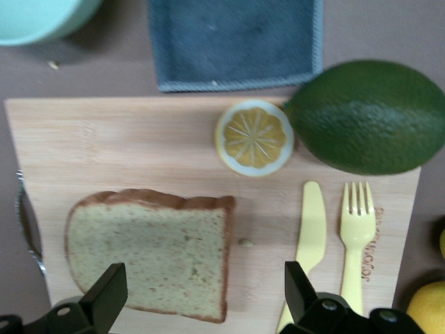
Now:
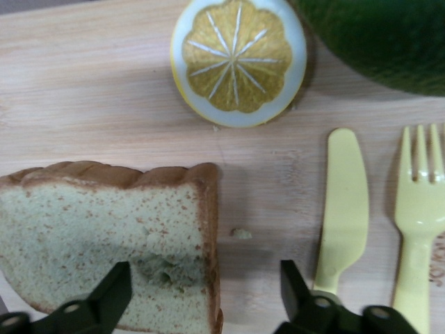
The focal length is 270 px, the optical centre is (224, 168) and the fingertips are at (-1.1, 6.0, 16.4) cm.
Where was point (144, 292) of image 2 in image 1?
[176, 282]
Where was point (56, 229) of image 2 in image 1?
[122, 235]
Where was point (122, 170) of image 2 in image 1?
[172, 197]
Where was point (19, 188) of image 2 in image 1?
[102, 205]
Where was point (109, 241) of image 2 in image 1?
[159, 244]
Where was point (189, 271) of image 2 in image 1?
[211, 267]
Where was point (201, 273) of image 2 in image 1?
[219, 268]
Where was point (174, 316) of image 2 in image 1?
[195, 301]
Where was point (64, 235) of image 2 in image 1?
[126, 239]
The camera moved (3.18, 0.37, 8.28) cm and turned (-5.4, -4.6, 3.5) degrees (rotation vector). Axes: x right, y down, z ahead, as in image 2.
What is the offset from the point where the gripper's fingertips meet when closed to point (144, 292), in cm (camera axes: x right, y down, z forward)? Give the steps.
Same point in image 1: (176, 282)
Lens distortion: small
Corrected for the turn = (176, 282) rotated by (5.4, 4.6, -3.5) degrees = (205, 254)
Parallax in x = 205 − 144 = 61 px
Pixels from centre = 205 − 224 = -19 px
Depth = (focal length × move right − pixels from centre × move ahead) / parallax = (270 × 3.18 − (-19) × 8.28) / 61 = (858.6 − (-157.32)) / 61 = 1015.92 / 61 = 16.7 cm
Right of the camera = (x − centre x) × depth / focal length = (144 − 224) × 16.7 / 270 = -4.9 cm
Down from the camera = (y − centre y) × depth / focal length = (292 − 168) × 16.7 / 270 = 7.7 cm
Offset = (right, down, depth) − fingertips = (-4.9, 7.7, 16.7) − (-1.1, 6.0, 16.4) = (-3.8, 1.7, 0.3) cm
Between the fingers? maybe
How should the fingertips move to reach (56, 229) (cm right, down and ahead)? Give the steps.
Same point in image 1: (122, 235)
Lens distortion: small
Corrected for the turn = (122, 235) rotated by (5.4, 4.6, -3.5) degrees = (151, 212)
Parallax in x = 151 − 56 = 95 px
Pixels from centre = 151 − 224 = -73 px
Depth = (focal length × move right − pixels from centre × move ahead) / parallax = (270 × 3.18 − (-73) × 8.28) / 95 = (858.6 − (-604.44)) / 95 = 1463.04 / 95 = 15.4 cm
Right of the camera ≈ -9.7 cm
Down from the camera ≈ 3.6 cm
Offset = (right, down, depth) − fingertips = (-9.7, 3.6, 15.4) − (-1.1, 6.0, 16.4) = (-8.6, -2.4, -1.0) cm
Between the fingers? no
